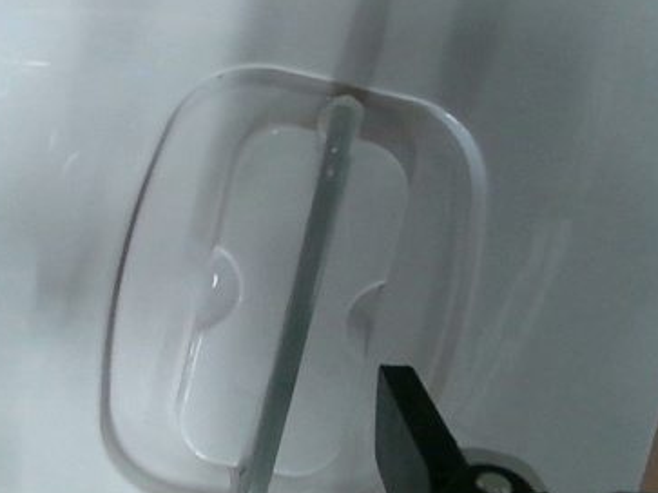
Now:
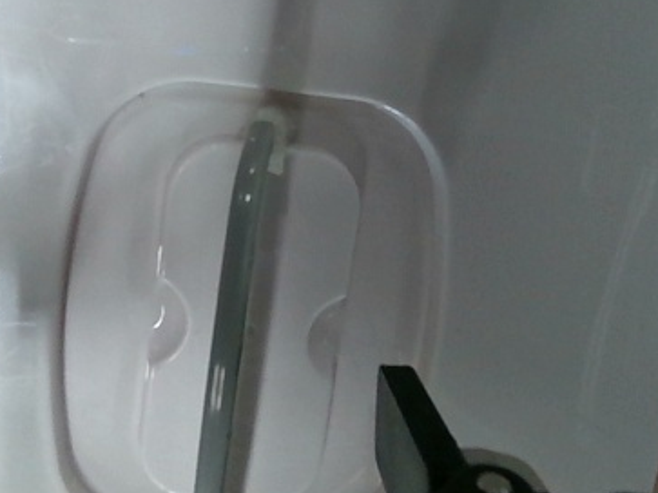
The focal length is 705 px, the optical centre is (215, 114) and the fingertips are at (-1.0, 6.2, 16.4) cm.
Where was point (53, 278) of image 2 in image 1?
[116, 240]
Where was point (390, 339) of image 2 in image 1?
[417, 328]
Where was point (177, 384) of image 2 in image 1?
[220, 352]
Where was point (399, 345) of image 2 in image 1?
[424, 334]
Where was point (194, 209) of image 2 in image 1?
[256, 186]
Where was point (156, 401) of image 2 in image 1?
[199, 367]
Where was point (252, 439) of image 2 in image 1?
[287, 413]
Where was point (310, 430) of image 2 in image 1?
[340, 408]
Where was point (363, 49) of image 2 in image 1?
[427, 57]
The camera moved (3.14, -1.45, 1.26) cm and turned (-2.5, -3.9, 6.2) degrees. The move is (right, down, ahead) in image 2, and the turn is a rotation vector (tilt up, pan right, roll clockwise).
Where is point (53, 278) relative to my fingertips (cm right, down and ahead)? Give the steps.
Same point in image 1: (116, 240)
Lens distortion: small
With the camera's turn undone = (116, 240) rotated by (2.5, 3.9, -6.2) degrees = (177, 215)
Disparity in x = 177 − 53 = 124 px
Pixels from centre = 177 − 215 = -38 px
Depth = (focal length × move right − pixels from centre × move ahead) ÷ disparity = (705 × 3.14 − (-38) × 1.26) ÷ 124 = (2213.7 − (-47.88)) ÷ 124 = 2261.58 ÷ 124 = 18.2 cm
Right of the camera = (x − centre x) × depth ÷ focal length = (53 − 215) × 18.2 ÷ 705 = -4.2 cm
Down from the camera = (y − centre y) × depth ÷ focal length = (278 − 114) × 18.2 ÷ 705 = 4.2 cm
Offset = (right, down, depth) − fingertips = (-4.2, 4.2, 18.2) − (-1.0, 6.2, 16.4) = (-3.2, -2.0, 1.8) cm
Between the fingers? no
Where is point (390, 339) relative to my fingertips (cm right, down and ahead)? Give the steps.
Same point in image 1: (417, 328)
Lens distortion: small
With the camera's turn undone = (417, 328) rotated by (2.5, 3.9, -6.2) degrees = (488, 274)
Disparity in x = 488 − 390 = 98 px
Pixels from centre = 488 − 215 = 273 px
Depth = (focal length × move right − pixels from centre × move ahead) ÷ disparity = (705 × 3.14 − 273 × 1.26) ÷ 98 = (2213.7 − 343.98) ÷ 98 = 1869.72 ÷ 98 = 19.1 cm
Right of the camera = (x − centre x) × depth ÷ focal length = (390 − 215) × 19.1 ÷ 705 = 4.7 cm
Down from the camera = (y − centre y) × depth ÷ focal length = (339 − 114) × 19.1 ÷ 705 = 6.1 cm
Offset = (right, down, depth) − fingertips = (4.7, 6.1, 19.1) − (-1.0, 6.2, 16.4) = (5.7, -0.1, 2.7) cm
Between the fingers? no
